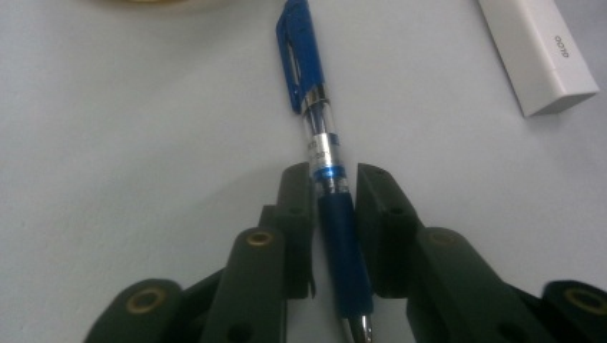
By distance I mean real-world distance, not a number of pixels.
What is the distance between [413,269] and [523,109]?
0.362ft

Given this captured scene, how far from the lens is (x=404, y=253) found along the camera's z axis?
7.4 cm

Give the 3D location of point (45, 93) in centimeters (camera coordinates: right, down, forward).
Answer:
(-9.6, -2.9, 11.4)

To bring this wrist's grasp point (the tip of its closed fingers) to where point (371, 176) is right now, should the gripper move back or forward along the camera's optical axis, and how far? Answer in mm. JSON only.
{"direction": "back", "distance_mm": 26}

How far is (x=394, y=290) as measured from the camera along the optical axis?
0.254 ft

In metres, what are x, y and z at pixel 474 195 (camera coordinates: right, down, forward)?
(0.068, 0.009, 0.123)

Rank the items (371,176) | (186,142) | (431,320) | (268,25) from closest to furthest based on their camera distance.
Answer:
(431,320)
(371,176)
(186,142)
(268,25)

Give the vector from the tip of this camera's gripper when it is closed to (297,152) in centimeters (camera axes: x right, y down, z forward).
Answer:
(-1.2, -1.5, 0.5)

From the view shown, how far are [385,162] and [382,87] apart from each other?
1.36 inches

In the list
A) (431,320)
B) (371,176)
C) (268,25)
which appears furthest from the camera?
(268,25)

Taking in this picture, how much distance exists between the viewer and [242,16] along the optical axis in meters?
0.137

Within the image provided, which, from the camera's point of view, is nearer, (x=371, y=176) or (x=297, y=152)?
(x=371, y=176)

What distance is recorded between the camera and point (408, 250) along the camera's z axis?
2.89 inches

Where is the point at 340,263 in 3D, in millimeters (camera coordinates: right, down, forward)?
(10, 25, 86)

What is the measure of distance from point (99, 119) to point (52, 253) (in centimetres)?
4.8

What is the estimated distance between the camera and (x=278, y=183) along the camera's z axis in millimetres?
114

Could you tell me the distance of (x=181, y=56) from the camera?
127 mm

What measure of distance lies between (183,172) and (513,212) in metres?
0.128

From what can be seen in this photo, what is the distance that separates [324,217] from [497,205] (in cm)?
7.8

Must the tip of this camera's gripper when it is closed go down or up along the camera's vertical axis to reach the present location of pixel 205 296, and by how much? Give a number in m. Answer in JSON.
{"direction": "down", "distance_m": 0.019}

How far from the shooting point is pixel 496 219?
12.1cm

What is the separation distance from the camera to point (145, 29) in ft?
0.423

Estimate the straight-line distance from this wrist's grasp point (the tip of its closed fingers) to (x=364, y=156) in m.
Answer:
0.021

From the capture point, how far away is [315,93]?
11.8cm

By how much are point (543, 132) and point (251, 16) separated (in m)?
0.140

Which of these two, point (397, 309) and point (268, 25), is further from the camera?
point (268, 25)
